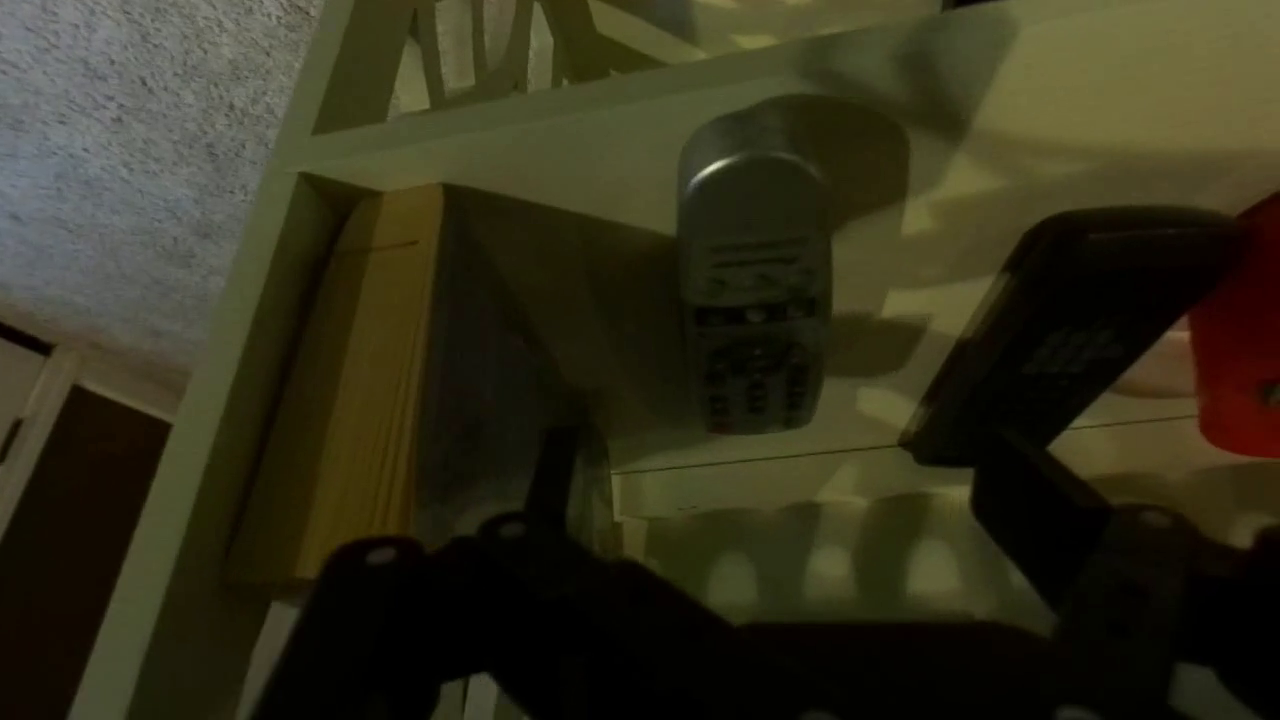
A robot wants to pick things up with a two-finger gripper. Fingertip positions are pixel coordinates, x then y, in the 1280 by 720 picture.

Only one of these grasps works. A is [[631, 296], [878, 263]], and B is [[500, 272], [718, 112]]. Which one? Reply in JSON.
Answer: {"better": "A", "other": "finger_hits_object"}

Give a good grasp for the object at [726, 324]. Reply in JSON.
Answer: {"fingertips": [[648, 301], [860, 283]]}

